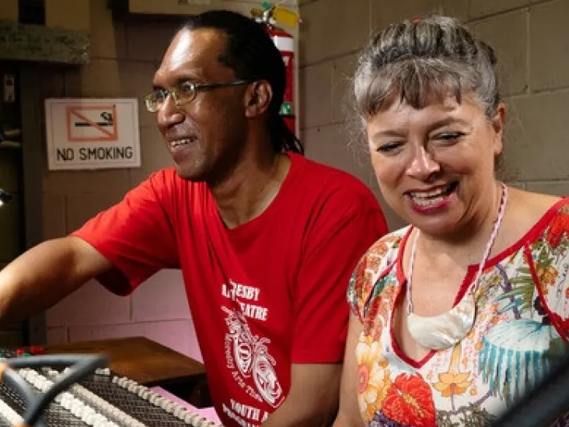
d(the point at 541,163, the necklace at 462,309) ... 87 centimeters
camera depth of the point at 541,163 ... 204 centimeters
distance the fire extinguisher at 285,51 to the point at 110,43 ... 47 centimeters
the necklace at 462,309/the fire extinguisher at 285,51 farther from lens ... The fire extinguisher
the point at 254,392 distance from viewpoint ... 174 centimeters
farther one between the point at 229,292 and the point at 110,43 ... The point at 110,43
